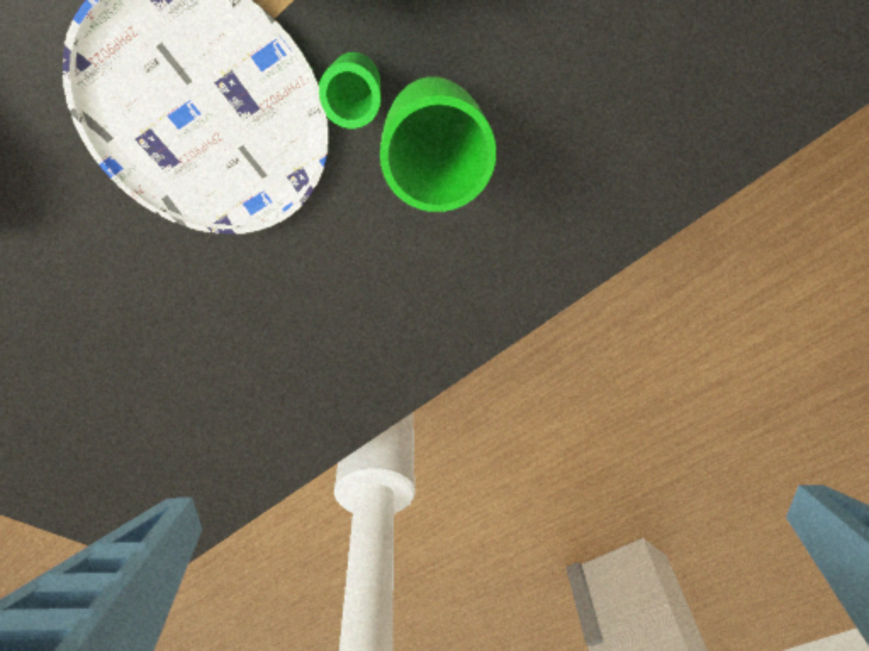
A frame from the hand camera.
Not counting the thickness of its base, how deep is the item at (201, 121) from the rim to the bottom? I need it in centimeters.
1
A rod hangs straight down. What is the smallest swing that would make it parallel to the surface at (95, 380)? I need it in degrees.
90
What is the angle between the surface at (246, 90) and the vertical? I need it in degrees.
90
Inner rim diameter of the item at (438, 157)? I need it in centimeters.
5
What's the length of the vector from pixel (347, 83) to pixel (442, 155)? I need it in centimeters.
7
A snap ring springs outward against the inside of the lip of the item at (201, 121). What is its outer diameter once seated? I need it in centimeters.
15
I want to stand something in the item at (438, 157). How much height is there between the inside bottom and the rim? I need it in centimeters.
9
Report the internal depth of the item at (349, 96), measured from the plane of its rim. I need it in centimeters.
4
